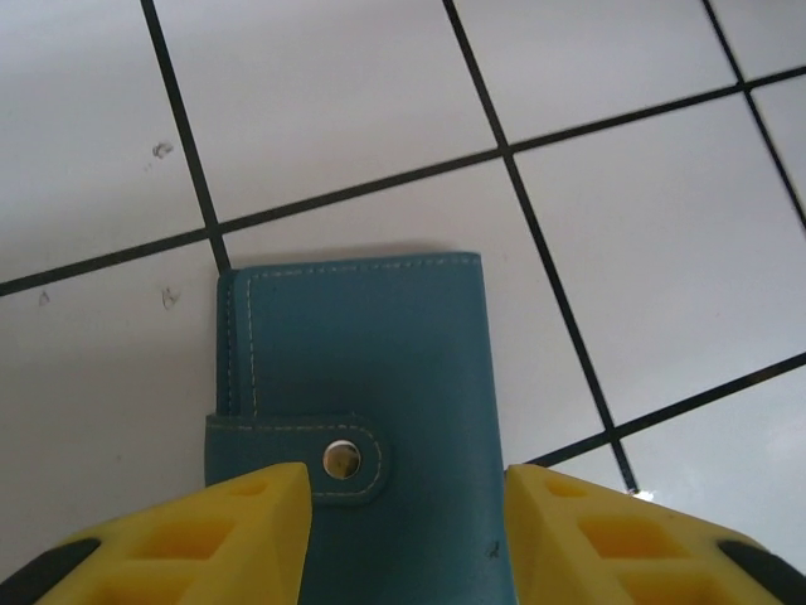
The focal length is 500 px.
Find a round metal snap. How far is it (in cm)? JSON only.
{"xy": [339, 459], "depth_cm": 13.3}
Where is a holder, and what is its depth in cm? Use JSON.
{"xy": [365, 366], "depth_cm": 14.2}
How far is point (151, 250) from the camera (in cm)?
15.1
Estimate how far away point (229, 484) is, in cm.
8.1
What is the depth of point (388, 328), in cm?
14.5
